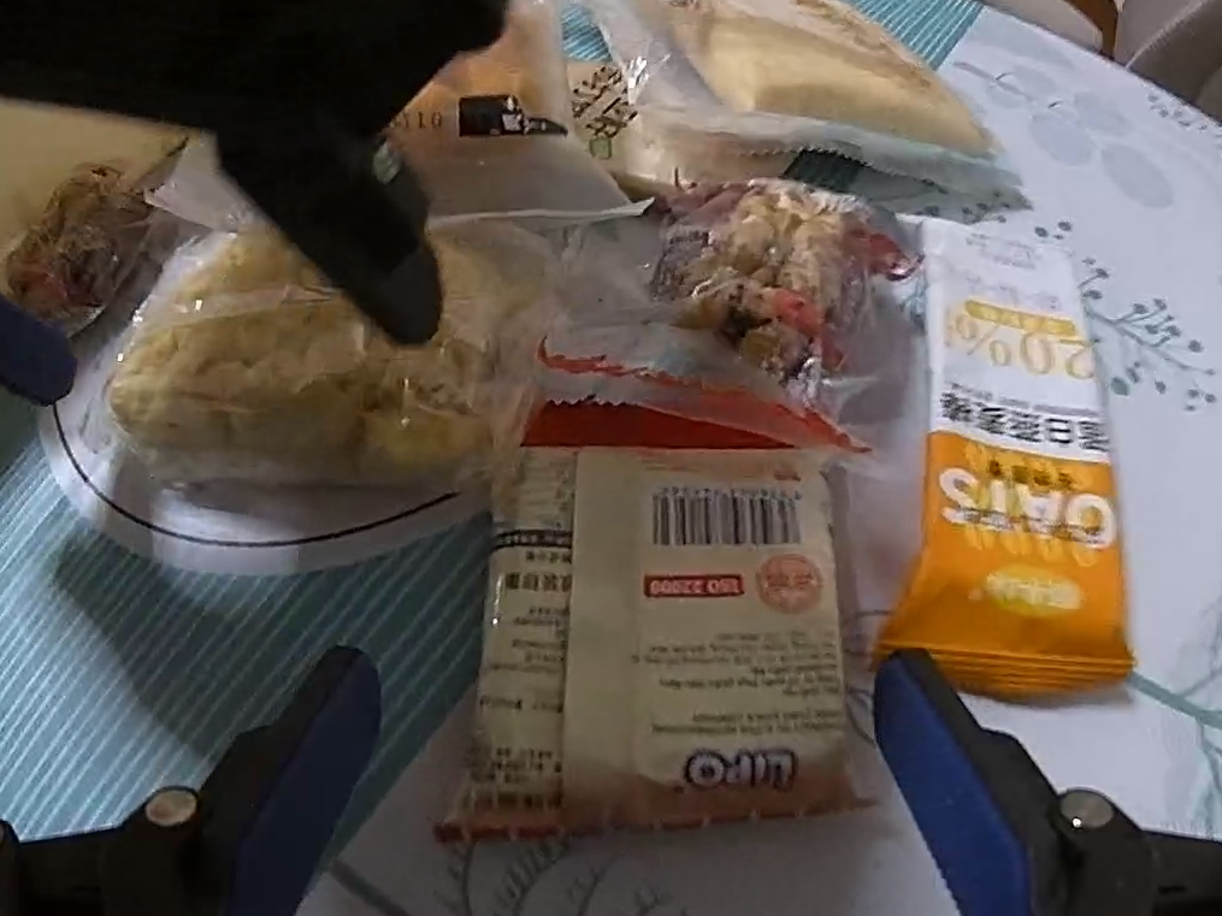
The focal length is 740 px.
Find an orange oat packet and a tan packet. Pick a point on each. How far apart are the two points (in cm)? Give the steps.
Orange oat packet: pixel (1015, 596), depth ≈ 11.7 cm
Tan packet: pixel (707, 656), depth ≈ 11.7 cm
Offset in the image plane ≈ 5.7 cm
Depth offset = 11.7 - 11.7 = 0.0 cm
Total distance = √(offset in the image plane² + depth offset²) = √(5.7² + 0.0²) = 5.7 cm
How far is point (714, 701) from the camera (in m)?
0.11
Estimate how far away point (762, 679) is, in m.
0.11
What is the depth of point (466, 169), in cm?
14.3
